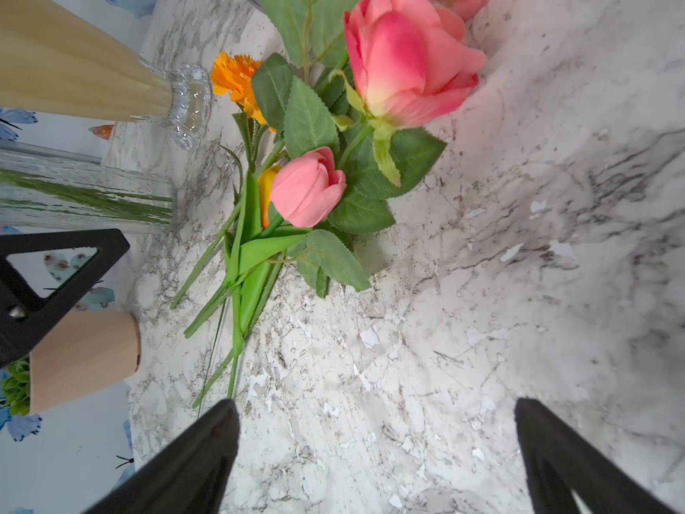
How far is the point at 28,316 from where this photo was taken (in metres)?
0.166

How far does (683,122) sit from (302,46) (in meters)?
0.179

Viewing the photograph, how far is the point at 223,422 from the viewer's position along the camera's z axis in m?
0.093

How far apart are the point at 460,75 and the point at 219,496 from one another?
16.8 centimetres

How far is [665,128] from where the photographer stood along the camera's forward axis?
9.5 centimetres

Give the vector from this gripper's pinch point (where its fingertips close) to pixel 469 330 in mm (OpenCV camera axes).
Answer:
(57, -14, 52)

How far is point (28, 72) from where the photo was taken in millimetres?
245

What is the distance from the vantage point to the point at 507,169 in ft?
0.434

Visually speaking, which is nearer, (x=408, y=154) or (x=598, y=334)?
(x=598, y=334)

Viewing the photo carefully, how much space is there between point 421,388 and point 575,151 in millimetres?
137

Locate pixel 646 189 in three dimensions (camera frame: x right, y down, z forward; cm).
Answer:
(11.7, -2.4, 9.9)

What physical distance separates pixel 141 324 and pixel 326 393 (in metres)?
0.445

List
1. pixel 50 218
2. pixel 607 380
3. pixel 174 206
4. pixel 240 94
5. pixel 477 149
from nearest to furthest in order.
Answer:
pixel 607 380 < pixel 477 149 < pixel 240 94 < pixel 50 218 < pixel 174 206

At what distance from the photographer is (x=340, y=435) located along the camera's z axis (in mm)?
213

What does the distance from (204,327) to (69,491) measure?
483 millimetres

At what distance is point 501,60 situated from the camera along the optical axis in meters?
0.133

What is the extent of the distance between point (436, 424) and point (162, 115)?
0.385 metres

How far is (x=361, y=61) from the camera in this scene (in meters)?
0.120

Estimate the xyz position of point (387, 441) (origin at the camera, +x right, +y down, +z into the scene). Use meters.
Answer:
(0.030, 0.111, 0.184)

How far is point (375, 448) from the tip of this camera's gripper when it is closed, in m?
0.118

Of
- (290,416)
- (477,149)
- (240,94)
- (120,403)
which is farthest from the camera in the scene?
(120,403)

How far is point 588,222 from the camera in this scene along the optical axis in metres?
0.111

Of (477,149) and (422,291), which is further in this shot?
(422,291)

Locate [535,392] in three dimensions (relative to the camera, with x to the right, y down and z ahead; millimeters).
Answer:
(90, 59, 126)

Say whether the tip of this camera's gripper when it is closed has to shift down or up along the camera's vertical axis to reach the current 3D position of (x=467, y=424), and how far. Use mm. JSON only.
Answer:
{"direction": "down", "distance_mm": 34}

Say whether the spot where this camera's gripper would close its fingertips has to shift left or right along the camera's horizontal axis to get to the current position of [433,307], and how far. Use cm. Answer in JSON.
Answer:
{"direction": "right", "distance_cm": 4.3}

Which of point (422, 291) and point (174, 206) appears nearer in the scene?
point (422, 291)
